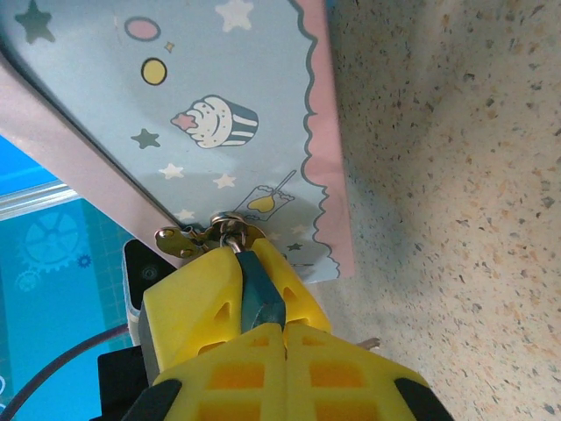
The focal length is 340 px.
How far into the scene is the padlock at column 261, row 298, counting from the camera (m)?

About 0.092 m from the camera.

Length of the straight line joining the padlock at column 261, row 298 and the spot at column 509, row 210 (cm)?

~7.9 cm

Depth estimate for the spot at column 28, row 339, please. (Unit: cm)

The spot at column 28, row 339 sits about 70.8 cm away.

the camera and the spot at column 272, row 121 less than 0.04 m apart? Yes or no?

no

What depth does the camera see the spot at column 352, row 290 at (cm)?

That's 30.1 cm.

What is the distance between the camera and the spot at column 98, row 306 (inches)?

Roughly 28.9 in from the viewpoint.

